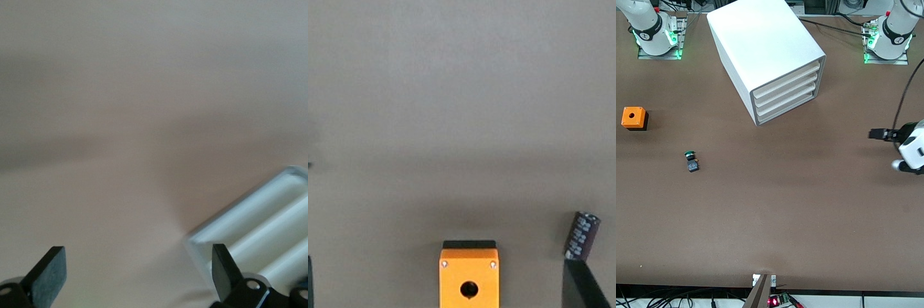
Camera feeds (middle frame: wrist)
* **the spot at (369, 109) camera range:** 56cm
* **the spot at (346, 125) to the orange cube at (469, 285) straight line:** 26cm
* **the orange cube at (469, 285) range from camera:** 55cm
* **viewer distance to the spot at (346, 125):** 56cm
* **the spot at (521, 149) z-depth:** 56cm
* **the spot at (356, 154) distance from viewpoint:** 57cm
